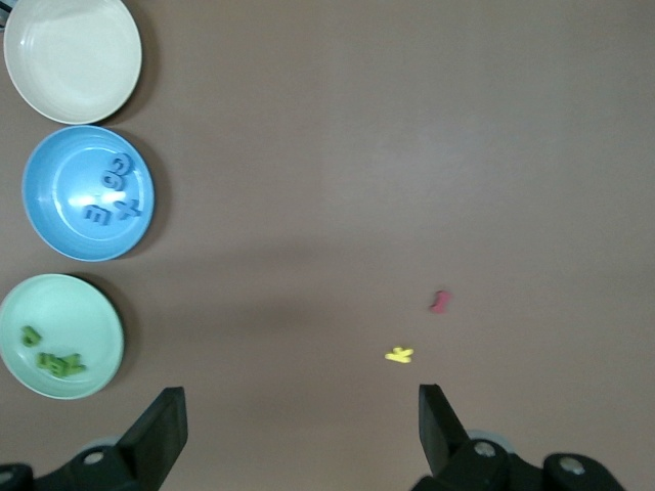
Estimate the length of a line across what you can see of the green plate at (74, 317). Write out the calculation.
True span ≈ 19.6 cm
Opposite edges: (61, 274), (61, 398)
Apparent span = 398 - 274 = 124 px
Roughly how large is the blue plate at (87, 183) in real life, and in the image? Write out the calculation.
True span ≈ 19.6 cm
Opposite edges: (88, 126), (88, 260)
Apparent span = 260 - 126 = 134 px
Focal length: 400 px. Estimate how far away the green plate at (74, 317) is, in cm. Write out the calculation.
Distance from the camera = focal length × true span / apparent span = 400 × 19.6 / 124 = 63.2 cm
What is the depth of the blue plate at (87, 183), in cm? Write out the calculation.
Distance from the camera = focal length × true span / apparent span = 400 × 19.6 / 134 = 58.5 cm
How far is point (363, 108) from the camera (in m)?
0.559
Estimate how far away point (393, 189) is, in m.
0.569
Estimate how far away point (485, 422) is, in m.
0.601
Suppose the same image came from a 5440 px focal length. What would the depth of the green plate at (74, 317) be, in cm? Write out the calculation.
Distance from the camera = focal length × true span / apparent span = 5440 × 19.6 / 124 = 859.9 cm
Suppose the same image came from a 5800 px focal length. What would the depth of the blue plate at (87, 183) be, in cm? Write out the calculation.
Distance from the camera = focal length × true span / apparent span = 5800 × 19.6 / 134 = 848.4 cm
